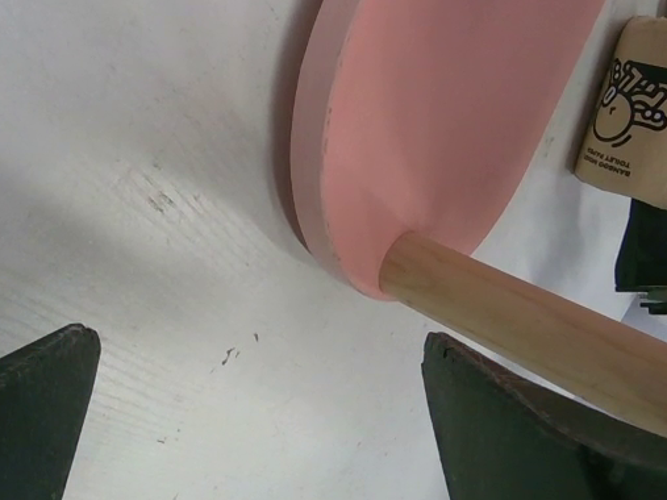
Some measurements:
Prompt: distance camera pixel (526, 33)
Response: Pixel (526, 33) is at a depth of 26.9 cm.

Prompt: is the camera less than 50 cm away from pixel (465, 250)
Return a boolean.
Response: True

Prompt: Find the distance between pixel (250, 492) and the camera.
Response: Pixel (250, 492) is at a depth of 29.4 cm.

Prompt: What's the straight distance from pixel (618, 442) over to pixel (453, 137)?
Response: The distance of pixel (618, 442) from pixel (453, 137) is about 19.1 cm.

